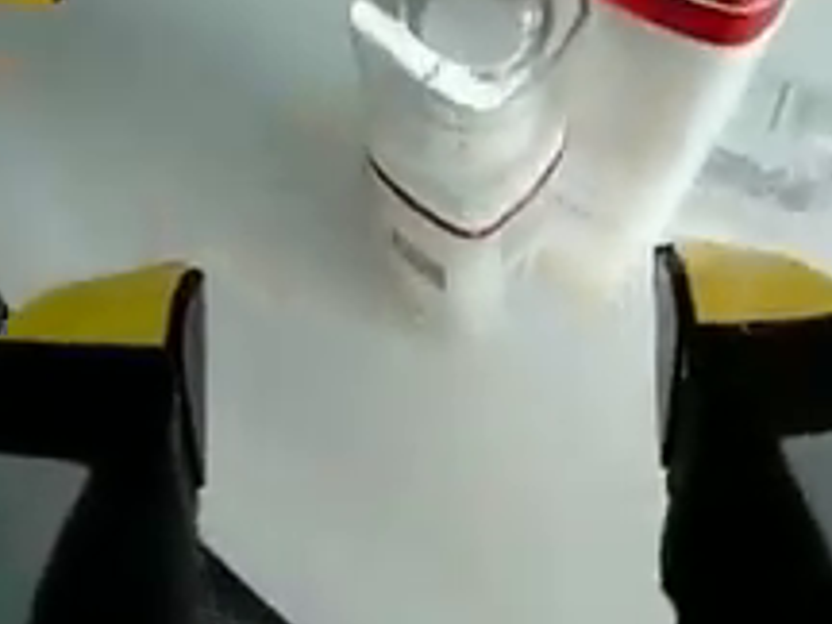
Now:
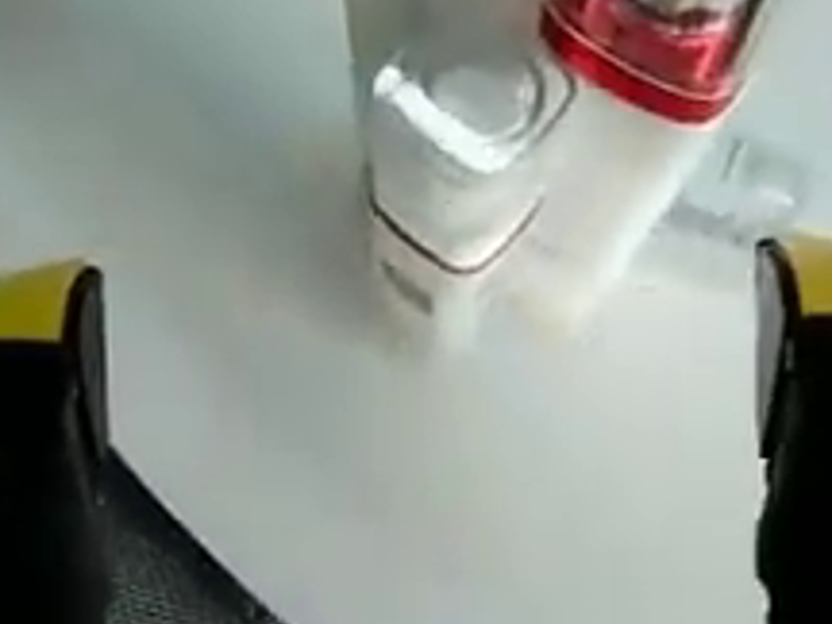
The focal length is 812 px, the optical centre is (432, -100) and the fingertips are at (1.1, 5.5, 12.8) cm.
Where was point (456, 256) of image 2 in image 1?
[466, 218]
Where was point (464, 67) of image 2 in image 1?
out of view
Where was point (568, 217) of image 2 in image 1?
[593, 169]
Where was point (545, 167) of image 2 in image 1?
[559, 106]
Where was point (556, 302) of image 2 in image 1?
[589, 265]
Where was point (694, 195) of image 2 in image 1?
[737, 144]
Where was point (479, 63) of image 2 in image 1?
out of view
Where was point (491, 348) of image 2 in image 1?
[520, 319]
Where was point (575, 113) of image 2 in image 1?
[590, 37]
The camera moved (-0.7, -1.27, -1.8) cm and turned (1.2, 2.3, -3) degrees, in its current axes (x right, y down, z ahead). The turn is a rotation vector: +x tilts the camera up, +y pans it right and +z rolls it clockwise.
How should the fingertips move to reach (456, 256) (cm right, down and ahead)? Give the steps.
Match in image 1: (466, 218)
Lens distortion: noticeable, but triangulation still works here
Without the rotation = (466, 218) rotated by (-1.2, -2.3, 3) degrees = (416, 238)
Shift in x = 416 - 456 = -40 px
Pixels from centre = 416 - 432 = -16 px
Depth = (focal length * move right - pixels from centre * move ahead) / shift = (812 * (-0.7) - (-16) * (-1.8)) / (-40) = (-568.4 - 28.8) / (-40) = -597.2 / (-40) = 14.9 cm
Right of the camera: about 0.5 cm
Down from the camera: about 7.0 cm
From the fingertips = (right, down, depth) - fingertips = (0.5, 7.0, 14.9) - (1.1, 5.5, 12.8) = (-0.6, 1.5, 2.1) cm
Would closing now pinch that exact spot? no
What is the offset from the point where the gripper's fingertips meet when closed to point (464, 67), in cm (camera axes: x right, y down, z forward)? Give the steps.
Match in image 1: out of view, so can't triangulate
Depth: about 13.3 cm
Right of the camera = (x - centre x) * depth / focal length = (464 - 432) * 13.3 / 812 = 0.5 cm
Down from the camera = (y - centre y) * depth / focal length = (67 - (-100)) * 13.3 / 812 = 2.7 cm
From the fingertips = (right, down, depth) - fingertips = (0.5, 2.7, 13.3) - (1.1, 5.5, 12.8) = (-0.6, -2.8, 0.5) cm
Would closing now pinch that exact spot? no
